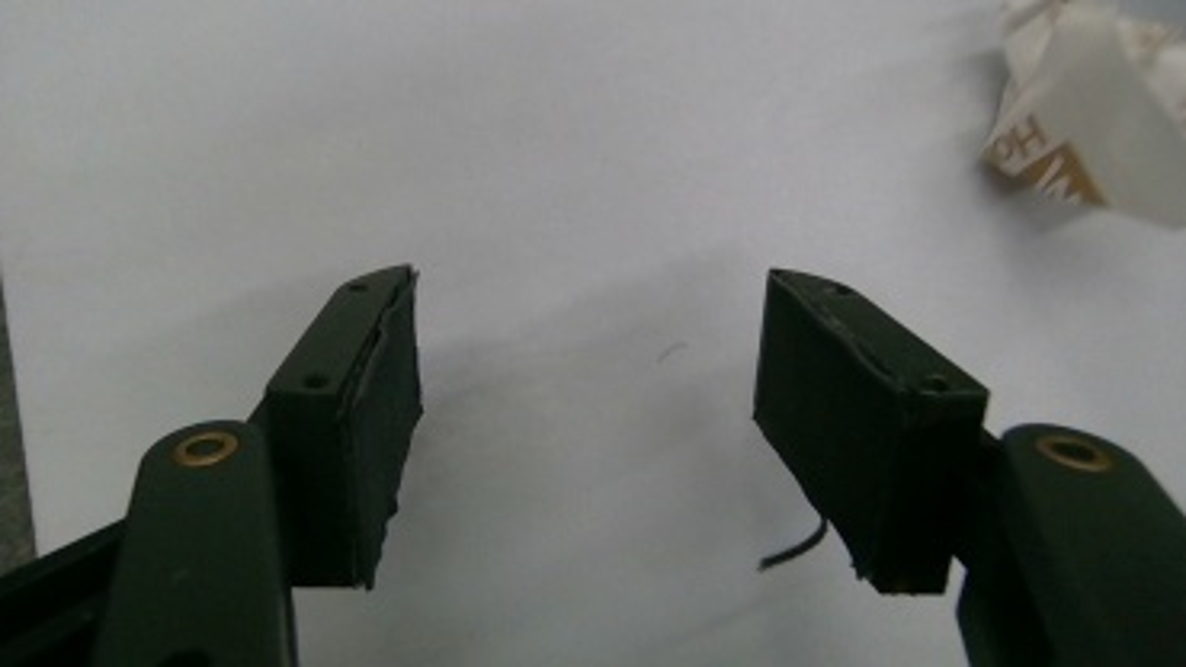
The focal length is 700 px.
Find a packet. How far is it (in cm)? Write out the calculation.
Position in the image: (1091, 117)
Endpoints: (1092, 202), (1121, 15)
Apparent size = √((1121 − 1092)² + (202 − 15)²) = 189 px
True size ≈ 2.9 cm
Distance from the camera = focal length × true size ÷ apparent size = 700 × 2.9 ÷ 189 = 10.7 cm
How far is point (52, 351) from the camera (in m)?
0.123
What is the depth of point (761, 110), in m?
0.140
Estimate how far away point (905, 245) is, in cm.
13.0
